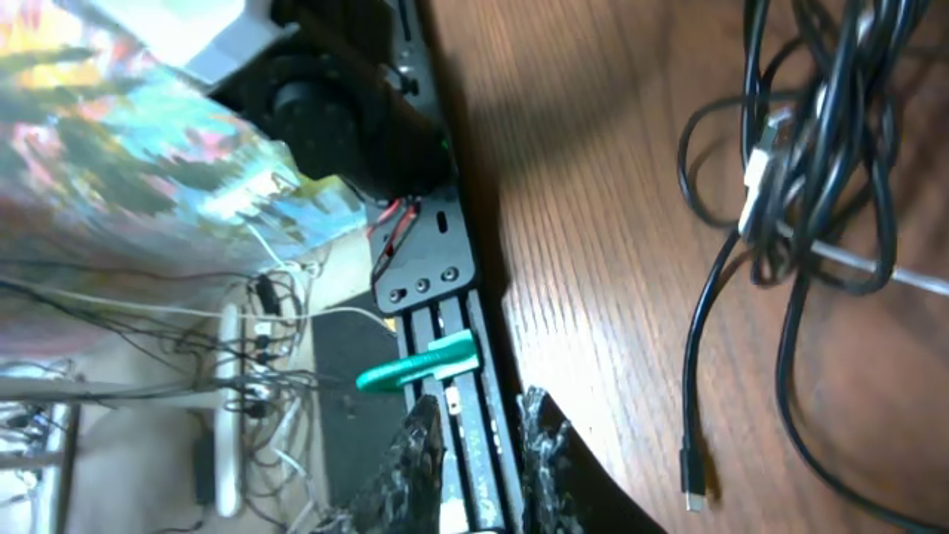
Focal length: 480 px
1. If the wrist camera were aimed at the black metal rail at column 444, row 297, which way should it pan to aim at the small plug at column 694, row 478, left or right? Answer in JSON.
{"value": "right"}
2. If fog creeps into the image from the bottom edge, which of the black metal rail at column 444, row 297 or the small plug at column 694, row 478 is swallowed first? Answer in JSON.
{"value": "the small plug"}
3. If the image were flipped so that left becomes right, which side of the black metal rail at column 444, row 297 would the small plug at column 694, row 478 be on, right or left? Answer in JSON.
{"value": "left"}
